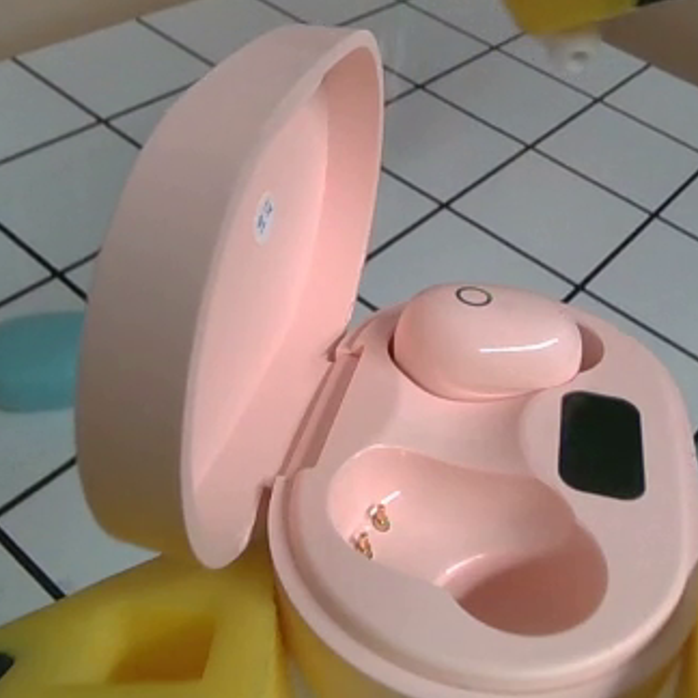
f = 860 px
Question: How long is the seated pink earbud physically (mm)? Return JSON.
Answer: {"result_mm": 21}

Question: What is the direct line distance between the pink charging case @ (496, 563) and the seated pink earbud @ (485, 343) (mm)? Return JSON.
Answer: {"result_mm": 23}

